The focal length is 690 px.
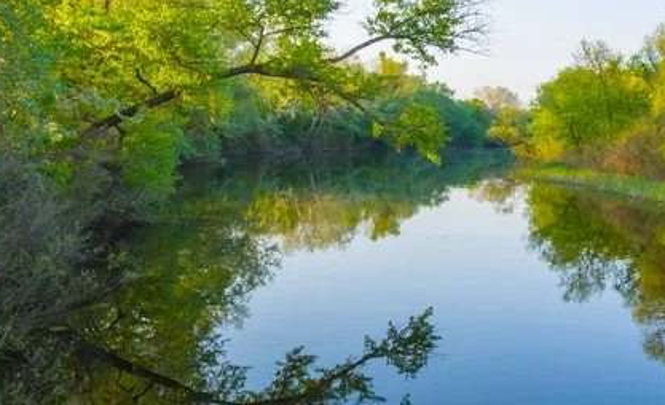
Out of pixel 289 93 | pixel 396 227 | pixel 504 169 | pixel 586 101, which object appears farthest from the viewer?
pixel 504 169

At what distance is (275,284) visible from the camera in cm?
1436

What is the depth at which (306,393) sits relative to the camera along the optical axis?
8.37m

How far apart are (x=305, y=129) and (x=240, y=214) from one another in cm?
4760

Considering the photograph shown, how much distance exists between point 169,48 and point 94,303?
5.78m

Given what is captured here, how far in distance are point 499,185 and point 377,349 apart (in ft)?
106

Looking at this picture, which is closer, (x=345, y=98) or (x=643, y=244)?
(x=345, y=98)

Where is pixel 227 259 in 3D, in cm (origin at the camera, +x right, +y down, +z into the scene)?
(-251, 136, 1666)

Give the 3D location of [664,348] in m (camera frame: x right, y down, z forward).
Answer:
(5.01, 2.21, 10.02)

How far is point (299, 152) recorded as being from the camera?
73.8m

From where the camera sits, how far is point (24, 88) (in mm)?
8043

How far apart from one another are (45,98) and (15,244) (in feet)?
6.48

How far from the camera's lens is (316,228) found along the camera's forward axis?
73.3 ft

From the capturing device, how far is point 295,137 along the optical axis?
7324cm

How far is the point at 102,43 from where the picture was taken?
14.4m

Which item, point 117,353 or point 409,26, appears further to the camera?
point 409,26

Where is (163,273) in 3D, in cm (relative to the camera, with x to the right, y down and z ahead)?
(-357, 151, 1480)

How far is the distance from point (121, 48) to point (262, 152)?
54.1 m

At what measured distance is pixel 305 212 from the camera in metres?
26.5

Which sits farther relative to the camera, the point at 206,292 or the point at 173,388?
the point at 206,292

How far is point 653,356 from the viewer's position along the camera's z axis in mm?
9724

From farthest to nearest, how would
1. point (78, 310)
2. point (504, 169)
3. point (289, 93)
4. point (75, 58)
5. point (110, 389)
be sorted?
point (504, 169), point (289, 93), point (75, 58), point (78, 310), point (110, 389)

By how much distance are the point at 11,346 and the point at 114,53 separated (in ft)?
24.3
